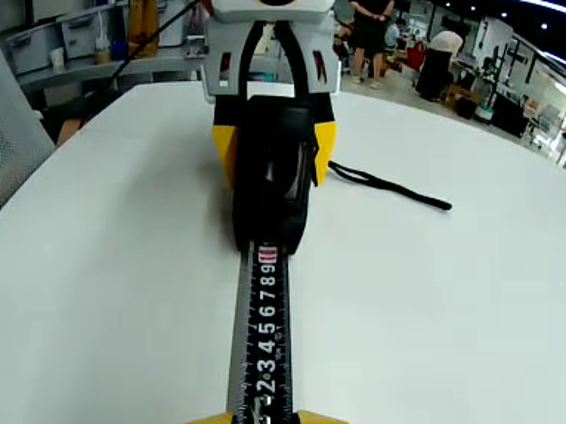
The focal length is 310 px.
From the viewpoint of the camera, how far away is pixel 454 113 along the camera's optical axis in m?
3.80

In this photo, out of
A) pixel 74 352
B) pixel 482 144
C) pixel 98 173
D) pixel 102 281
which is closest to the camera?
pixel 74 352

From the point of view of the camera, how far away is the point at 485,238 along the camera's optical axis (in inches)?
10.01

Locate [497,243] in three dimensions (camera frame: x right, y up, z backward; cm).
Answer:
(20.9, -2.1, -25.2)

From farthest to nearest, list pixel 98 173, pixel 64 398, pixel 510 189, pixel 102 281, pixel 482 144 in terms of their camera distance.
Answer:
pixel 482 144 > pixel 510 189 > pixel 98 173 > pixel 102 281 > pixel 64 398

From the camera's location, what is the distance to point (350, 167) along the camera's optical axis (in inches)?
12.26

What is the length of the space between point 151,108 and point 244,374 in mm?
396

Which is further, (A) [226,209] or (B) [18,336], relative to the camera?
(A) [226,209]

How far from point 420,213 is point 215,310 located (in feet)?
0.66

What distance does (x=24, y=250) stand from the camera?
17.8 cm

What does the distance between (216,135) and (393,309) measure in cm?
16.7

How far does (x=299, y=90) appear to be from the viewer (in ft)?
0.72

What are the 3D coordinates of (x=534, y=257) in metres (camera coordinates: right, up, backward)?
(0.263, -0.033, -0.246)

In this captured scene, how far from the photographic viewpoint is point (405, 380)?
0.461 feet

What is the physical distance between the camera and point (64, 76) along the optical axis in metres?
0.88

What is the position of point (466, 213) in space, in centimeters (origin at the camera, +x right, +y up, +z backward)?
(18.7, 0.6, -28.1)

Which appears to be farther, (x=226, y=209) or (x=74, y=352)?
(x=226, y=209)

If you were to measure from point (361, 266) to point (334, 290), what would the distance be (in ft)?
0.10

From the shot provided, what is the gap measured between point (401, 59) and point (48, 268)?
18.694 ft

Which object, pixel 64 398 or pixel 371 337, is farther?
pixel 371 337

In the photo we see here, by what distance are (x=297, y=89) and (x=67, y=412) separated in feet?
0.82

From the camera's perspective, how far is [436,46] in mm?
3547

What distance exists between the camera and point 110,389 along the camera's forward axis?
117mm
